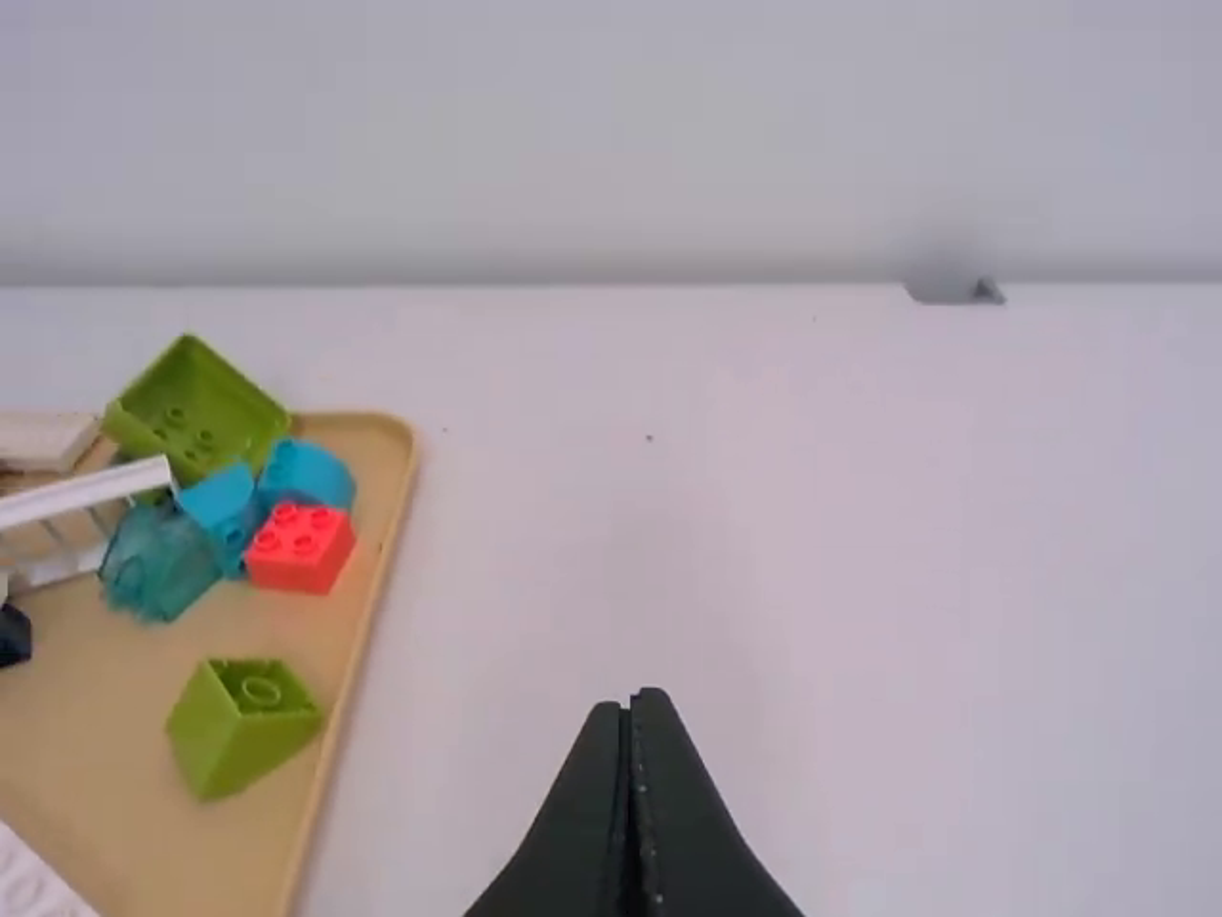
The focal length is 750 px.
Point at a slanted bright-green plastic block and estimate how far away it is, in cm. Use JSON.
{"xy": [241, 726], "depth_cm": 23.2}
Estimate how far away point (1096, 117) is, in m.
0.499
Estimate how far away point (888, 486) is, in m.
0.368
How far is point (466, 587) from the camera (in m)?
0.316
